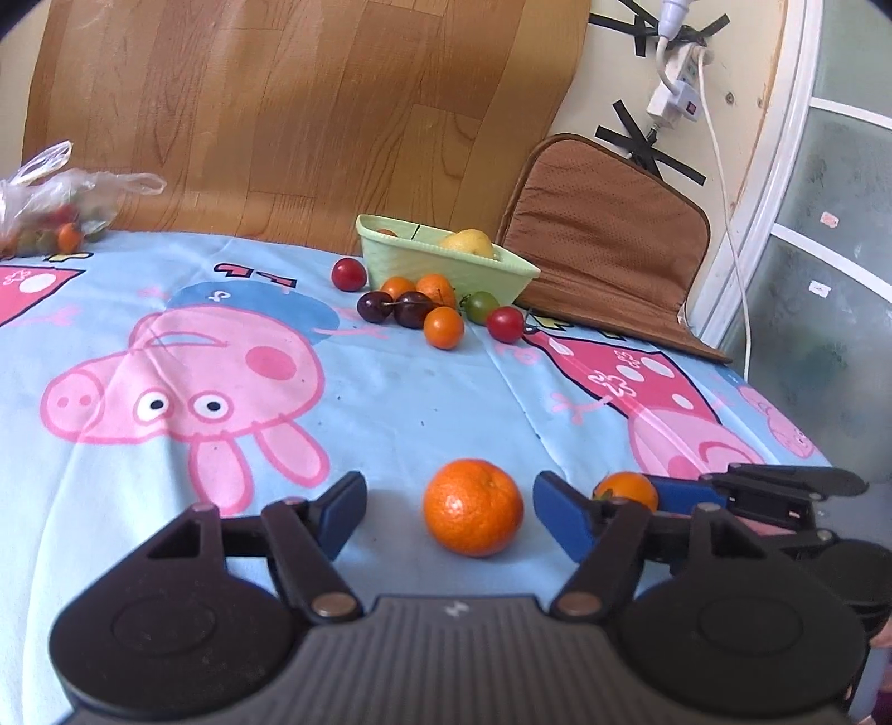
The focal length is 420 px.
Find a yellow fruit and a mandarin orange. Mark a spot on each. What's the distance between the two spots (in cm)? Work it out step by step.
Yellow fruit: at (468, 240), depth ≈ 43.2 cm
Mandarin orange: at (473, 506), depth ≈ 14.0 cm
Difference in the image plane ≈ 19.7 cm
Depth difference = 43.2 - 14.0 = 29.2 cm
Straight-line distance = √(difference in the image plane² + depth difference²) = √(19.7² + 29.2²) = 35.2 cm
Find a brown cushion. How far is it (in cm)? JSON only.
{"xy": [607, 239], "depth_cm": 55.1}
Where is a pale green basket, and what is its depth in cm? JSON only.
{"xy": [446, 262], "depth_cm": 33.3}
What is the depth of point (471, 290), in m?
0.359
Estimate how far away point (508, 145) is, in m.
0.466
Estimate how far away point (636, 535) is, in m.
0.083
